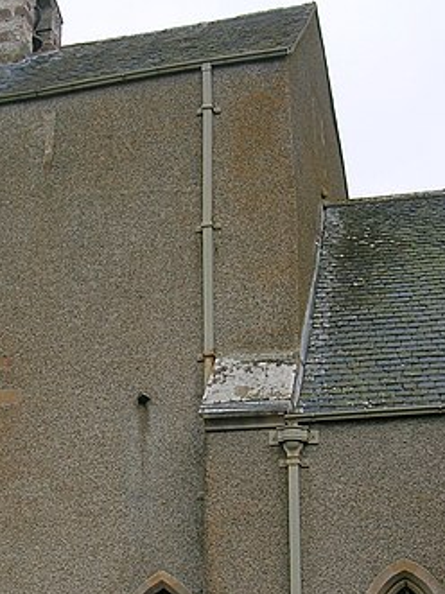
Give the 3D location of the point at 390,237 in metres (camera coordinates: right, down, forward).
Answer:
(2.40, -0.84, 17.34)

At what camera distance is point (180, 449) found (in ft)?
49.8

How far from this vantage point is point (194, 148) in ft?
55.0

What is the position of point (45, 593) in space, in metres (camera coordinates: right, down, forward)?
(-2.27, 3.80, 14.99)

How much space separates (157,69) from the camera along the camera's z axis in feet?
56.7

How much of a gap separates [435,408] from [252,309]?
2.93 meters

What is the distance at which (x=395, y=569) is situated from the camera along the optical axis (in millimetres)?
13363

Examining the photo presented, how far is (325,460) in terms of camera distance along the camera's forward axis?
13976 mm

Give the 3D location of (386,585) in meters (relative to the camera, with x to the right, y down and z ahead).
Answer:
(1.86, 3.27, 13.39)

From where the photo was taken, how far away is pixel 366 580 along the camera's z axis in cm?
1343

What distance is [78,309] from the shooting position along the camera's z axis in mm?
16398

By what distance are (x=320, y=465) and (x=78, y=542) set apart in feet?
11.3

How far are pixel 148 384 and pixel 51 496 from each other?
6.39 ft

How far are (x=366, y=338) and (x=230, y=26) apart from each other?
21.4 ft

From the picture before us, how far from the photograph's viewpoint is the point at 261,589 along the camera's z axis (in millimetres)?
13599

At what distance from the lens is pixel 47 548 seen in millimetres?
15228

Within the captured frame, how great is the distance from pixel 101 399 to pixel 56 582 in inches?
97.2

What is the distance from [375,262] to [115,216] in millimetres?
3696
